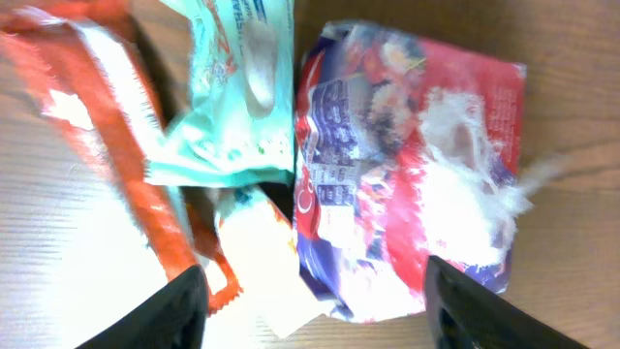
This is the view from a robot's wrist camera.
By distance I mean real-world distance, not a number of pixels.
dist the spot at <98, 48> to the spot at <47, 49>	2 cm
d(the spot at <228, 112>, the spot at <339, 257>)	8 cm
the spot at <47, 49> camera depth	14 cm
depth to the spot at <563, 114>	25 cm
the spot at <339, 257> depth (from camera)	15 cm
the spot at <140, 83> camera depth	15 cm
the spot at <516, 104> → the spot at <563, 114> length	13 cm
